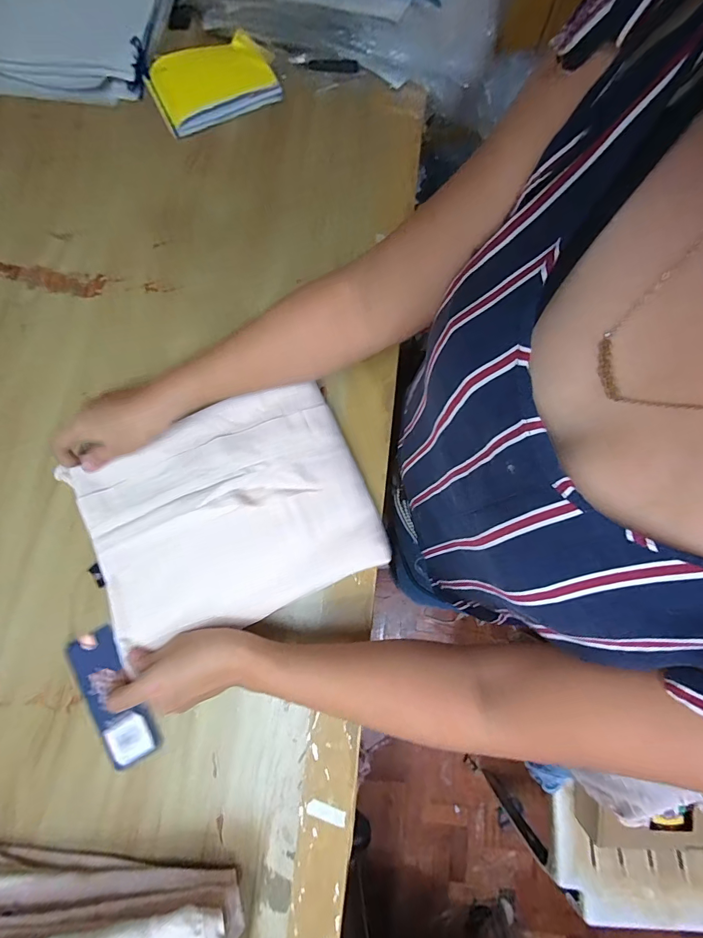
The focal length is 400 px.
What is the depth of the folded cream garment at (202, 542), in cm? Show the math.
Opposite edges: (100, 572), (359, 468)
Actual size ≈ 25.6 cm
Size in the image = √((359 - 100)² + (572 - 468)²) = 279 px
Distance = focal length · actual size / size in the image = 400 · 25.6 / 279 = 36.7 cm
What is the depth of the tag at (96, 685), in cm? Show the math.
Opposite edges: (78, 639), (136, 764)
Actual size ≈ 12.6 cm
Size in the image = √((136 - 78)² + (764 - 639)²) = 138 px
Distance = focal length · actual size / size in the image = 400 · 12.6 / 138 = 36.5 cm
